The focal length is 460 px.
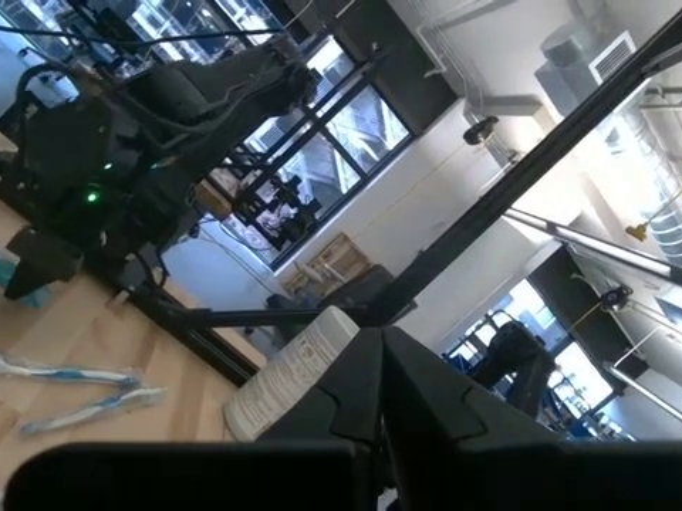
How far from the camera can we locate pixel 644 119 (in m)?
3.137

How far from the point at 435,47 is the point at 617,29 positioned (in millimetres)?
2145

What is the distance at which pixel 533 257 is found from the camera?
15.545 ft

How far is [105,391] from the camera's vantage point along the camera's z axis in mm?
484

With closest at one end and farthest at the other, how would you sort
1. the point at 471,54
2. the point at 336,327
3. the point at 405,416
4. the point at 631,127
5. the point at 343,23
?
the point at 405,416
the point at 336,327
the point at 631,127
the point at 471,54
the point at 343,23

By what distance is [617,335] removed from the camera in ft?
16.445

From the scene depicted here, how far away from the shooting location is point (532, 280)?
4.892 m

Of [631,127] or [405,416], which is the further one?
[631,127]

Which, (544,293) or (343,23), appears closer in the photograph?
(343,23)

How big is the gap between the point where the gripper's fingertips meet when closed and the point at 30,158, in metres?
0.377

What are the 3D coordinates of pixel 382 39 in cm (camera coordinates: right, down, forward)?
(42.2, -218.6, 465.0)

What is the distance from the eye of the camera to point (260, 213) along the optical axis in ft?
8.967

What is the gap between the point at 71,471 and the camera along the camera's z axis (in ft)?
0.112

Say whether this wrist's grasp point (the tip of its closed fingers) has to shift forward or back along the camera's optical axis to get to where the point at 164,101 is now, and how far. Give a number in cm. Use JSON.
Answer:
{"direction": "forward", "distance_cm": 32.7}

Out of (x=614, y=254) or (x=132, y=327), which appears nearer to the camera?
(x=132, y=327)

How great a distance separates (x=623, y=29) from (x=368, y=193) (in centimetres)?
264.8

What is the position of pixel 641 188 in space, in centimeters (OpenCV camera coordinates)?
(217.5, -48.8, 330.7)

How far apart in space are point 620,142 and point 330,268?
9.011ft

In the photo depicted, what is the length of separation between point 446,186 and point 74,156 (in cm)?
484.1

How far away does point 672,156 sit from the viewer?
3.213m

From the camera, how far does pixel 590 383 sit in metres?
4.921

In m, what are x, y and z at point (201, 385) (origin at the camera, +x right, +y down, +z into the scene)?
(-0.200, 0.186, 0.653)

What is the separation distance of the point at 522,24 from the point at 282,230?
2.386 meters

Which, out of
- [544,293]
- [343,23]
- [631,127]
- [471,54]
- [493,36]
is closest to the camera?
[631,127]

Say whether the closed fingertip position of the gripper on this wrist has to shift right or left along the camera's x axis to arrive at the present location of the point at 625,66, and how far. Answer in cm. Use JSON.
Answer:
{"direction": "right", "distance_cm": 44.0}

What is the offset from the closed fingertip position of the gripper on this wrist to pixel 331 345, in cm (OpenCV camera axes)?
(-2.2, 9.9, 49.9)

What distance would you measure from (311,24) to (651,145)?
10.059 feet
